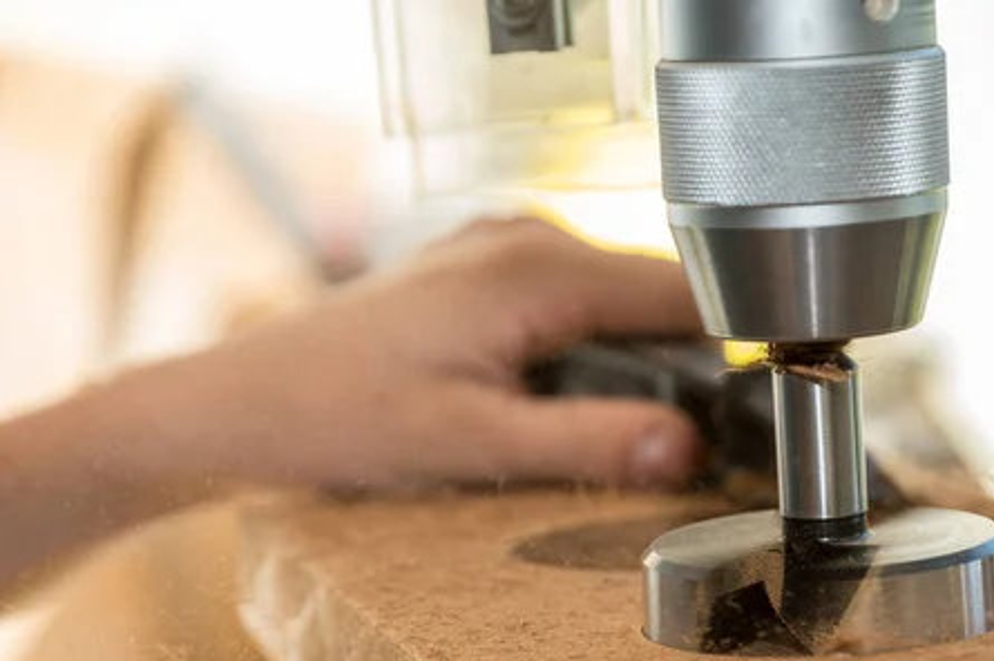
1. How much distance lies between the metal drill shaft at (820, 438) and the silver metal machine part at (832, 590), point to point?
0.026 metres.
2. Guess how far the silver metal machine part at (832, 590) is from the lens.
0.393 metres.
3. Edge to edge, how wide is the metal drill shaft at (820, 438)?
0.012 metres.
